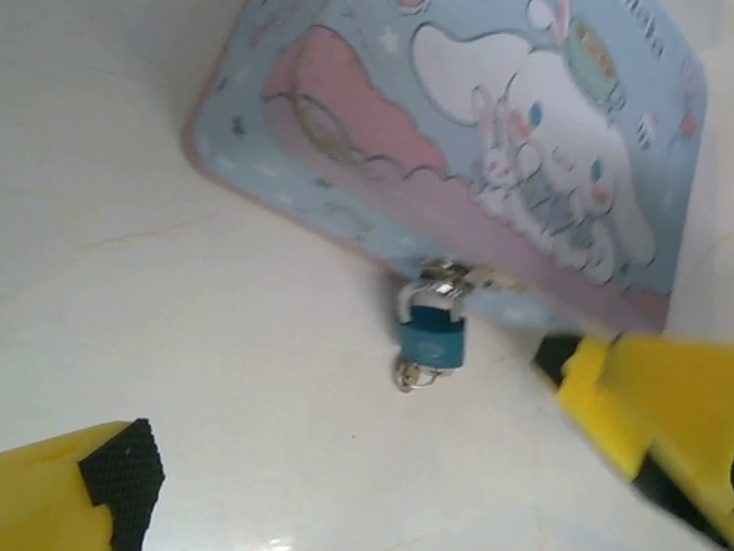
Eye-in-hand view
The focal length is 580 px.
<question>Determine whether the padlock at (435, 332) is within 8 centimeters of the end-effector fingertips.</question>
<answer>no</answer>
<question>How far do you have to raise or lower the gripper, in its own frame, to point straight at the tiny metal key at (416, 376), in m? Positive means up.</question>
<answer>-0.080</answer>
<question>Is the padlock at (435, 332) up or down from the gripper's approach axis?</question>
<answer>down</answer>
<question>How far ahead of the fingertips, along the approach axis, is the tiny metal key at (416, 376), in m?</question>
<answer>0.115</answer>
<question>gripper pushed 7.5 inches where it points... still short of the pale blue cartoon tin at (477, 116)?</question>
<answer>no</answer>
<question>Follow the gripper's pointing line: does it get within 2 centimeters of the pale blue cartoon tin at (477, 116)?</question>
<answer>no</answer>
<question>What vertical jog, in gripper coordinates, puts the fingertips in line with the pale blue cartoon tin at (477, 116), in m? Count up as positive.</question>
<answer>0.032</answer>
